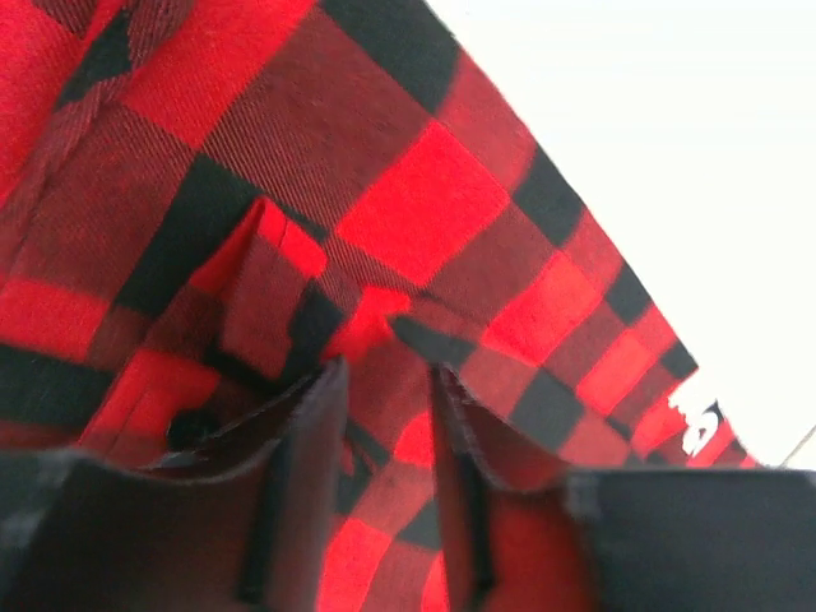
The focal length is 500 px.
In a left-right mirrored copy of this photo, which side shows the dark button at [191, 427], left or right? right
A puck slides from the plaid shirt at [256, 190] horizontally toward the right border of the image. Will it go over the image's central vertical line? yes
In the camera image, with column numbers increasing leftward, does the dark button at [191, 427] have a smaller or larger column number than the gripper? larger
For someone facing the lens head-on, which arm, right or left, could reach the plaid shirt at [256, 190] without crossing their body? right
